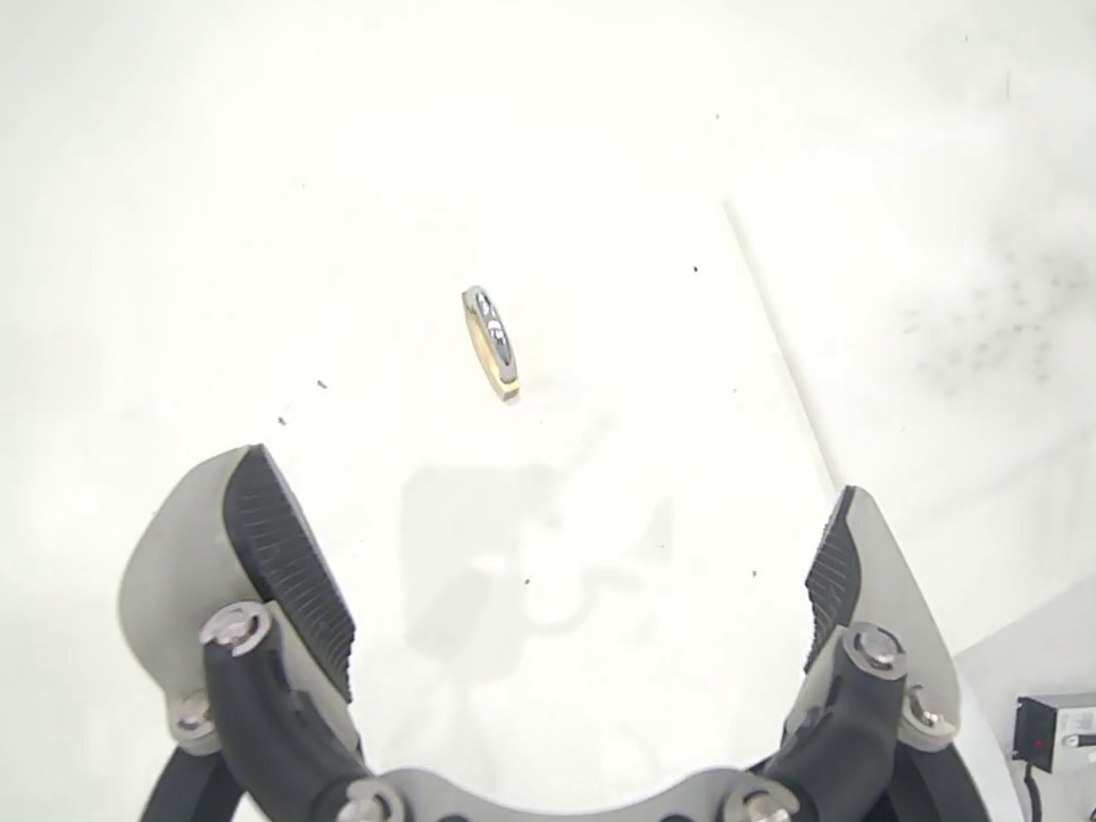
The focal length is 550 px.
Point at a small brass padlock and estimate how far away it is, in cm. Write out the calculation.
Position in the image: (489, 345)
Endpoints: (471, 286), (510, 399)
Span in pixels = sqrt((510 - 471)**2 + (399 - 286)**2) = 120 px
Actual span ~ 5.1 cm
Depth = focal length * actual span / span in pixels = 550 * 5.1 / 120 = 23.4 cm
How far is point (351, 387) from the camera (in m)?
0.25
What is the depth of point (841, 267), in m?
0.29
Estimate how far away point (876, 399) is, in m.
0.29
